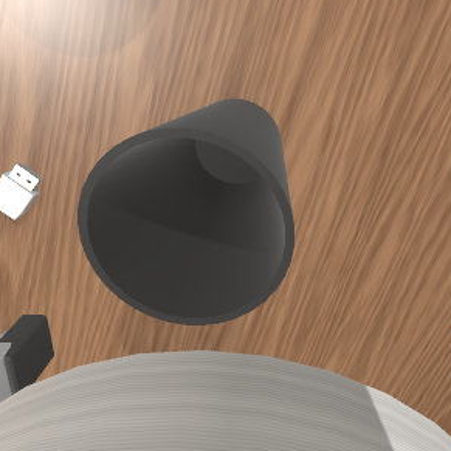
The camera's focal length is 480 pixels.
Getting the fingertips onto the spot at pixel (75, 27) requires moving 10.0 cm left, 6.9 cm up and 15.0 cm forward.
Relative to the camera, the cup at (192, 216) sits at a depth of 21.5 cm.
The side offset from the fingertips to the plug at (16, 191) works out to 14.3 cm left.
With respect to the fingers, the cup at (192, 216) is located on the left.
